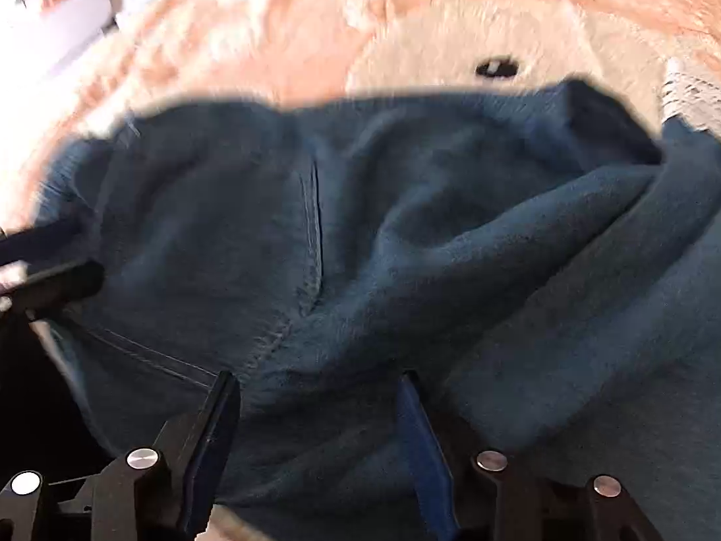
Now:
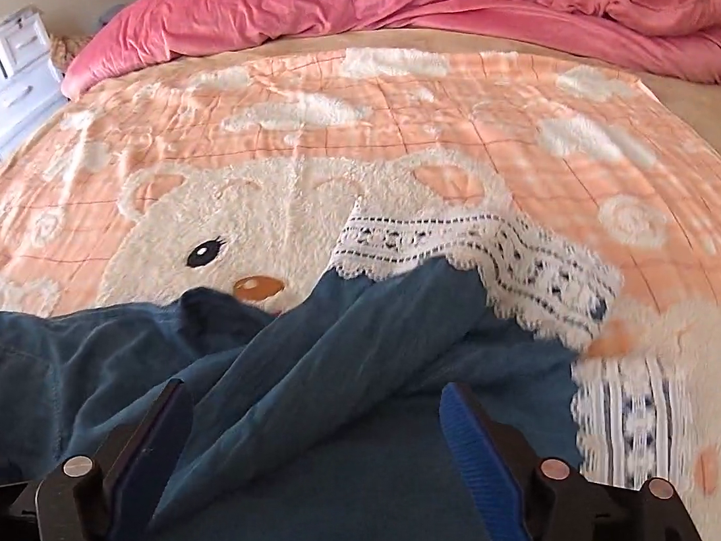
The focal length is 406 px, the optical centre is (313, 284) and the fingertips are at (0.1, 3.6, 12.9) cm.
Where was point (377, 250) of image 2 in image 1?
[712, 112]
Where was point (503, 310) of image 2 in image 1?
out of view
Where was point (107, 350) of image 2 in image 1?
[411, 144]
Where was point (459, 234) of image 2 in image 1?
out of view
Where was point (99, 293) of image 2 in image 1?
[349, 93]
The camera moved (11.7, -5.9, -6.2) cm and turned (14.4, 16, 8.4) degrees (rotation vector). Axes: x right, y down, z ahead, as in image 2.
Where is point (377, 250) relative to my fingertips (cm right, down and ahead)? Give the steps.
Match in image 1: (712, 112)
Lens distortion: too large to triangulate
Depth ≈ 25.9 cm
Right of the camera = (x - centre x) * depth / focal length = (377 - 313) * 25.9 / 406 = 4.1 cm
Down from the camera = (y - centre y) * depth / focal length = (250 - 284) * 25.9 / 406 = -2.2 cm
From the fingertips = (right, down, depth) - fingertips = (4.1, -2.2, 25.9) - (0.1, 3.6, 12.9) = (4.0, -5.8, 13.0) cm
Would the fingertips close on that exact spot? no
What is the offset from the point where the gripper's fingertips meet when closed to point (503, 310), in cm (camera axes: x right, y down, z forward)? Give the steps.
Match in image 1: out of view, so can't triangulate
Depth ≈ 20.6 cm
Right of the camera ≈ 10.5 cm
Down from the camera ≈ 1.4 cm
From the fingertips = (right, down, depth) - fingertips = (10.5, 1.4, 20.6) - (0.1, 3.6, 12.9) = (10.4, -2.2, 7.7) cm
Would the fingertips close on that exact spot? no
